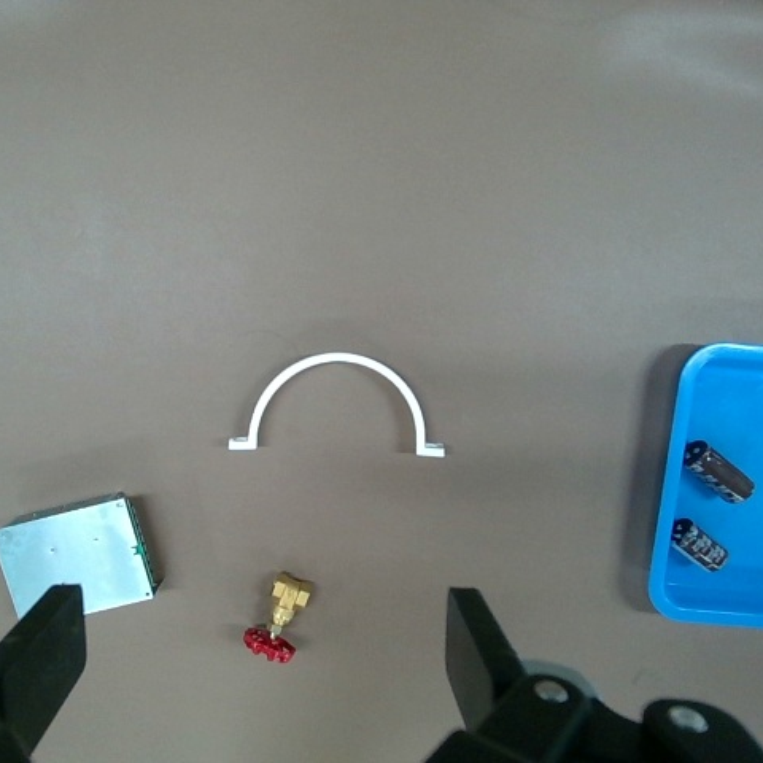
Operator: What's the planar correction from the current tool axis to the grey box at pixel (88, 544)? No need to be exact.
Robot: left by 19 cm and down by 11 cm
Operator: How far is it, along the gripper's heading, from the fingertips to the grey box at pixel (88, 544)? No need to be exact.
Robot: 39 cm
